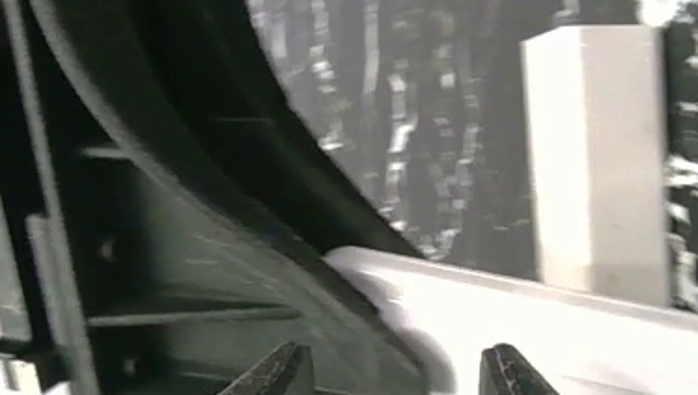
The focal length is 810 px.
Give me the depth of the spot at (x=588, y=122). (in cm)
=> Close to 20.3 cm.
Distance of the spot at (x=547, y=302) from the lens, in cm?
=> Around 16.9 cm.
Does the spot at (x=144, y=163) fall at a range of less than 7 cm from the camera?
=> No
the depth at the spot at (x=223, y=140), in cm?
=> Maybe 21.4 cm.
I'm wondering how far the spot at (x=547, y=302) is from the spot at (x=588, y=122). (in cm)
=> It's about 5.7 cm.
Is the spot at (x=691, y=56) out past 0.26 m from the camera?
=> No
